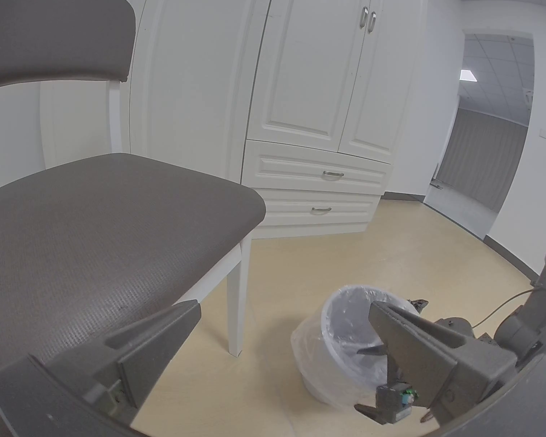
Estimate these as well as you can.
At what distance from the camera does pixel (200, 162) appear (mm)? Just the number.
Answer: 623
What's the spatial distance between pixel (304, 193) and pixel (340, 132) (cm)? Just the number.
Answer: 31.2
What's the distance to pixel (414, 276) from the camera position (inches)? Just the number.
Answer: 30.8
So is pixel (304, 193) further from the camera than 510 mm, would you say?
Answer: Yes.
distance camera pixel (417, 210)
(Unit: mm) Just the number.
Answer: 1733
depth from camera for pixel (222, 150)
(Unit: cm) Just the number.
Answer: 62.7
